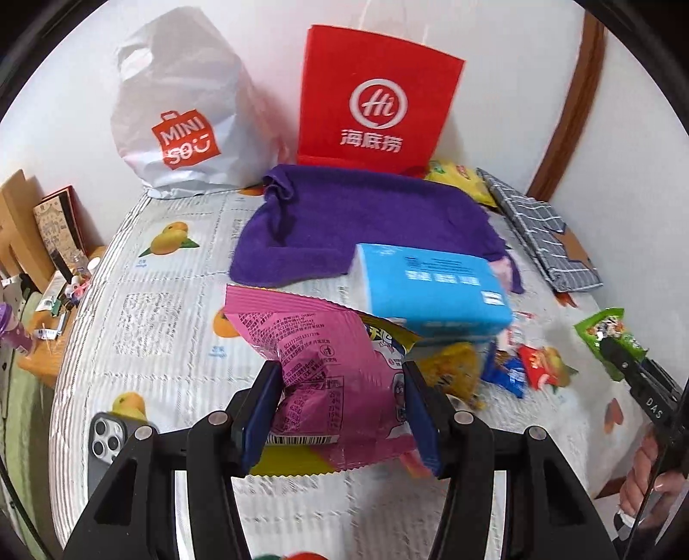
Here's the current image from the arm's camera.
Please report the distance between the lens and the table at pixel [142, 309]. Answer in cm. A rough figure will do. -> About 22 centimeters.
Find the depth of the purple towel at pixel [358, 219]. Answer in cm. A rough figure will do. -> About 36 centimeters.
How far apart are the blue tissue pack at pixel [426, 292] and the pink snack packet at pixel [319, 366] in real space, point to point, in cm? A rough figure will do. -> About 15 centimeters.
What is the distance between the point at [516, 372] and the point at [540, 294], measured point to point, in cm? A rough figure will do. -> About 19 centimeters.
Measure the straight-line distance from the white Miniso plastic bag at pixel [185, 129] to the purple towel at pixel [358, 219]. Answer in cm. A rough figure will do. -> About 28 centimeters.
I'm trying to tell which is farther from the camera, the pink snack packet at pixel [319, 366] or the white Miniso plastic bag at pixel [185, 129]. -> The white Miniso plastic bag.
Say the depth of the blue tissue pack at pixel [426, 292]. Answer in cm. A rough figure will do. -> About 22 centimeters.
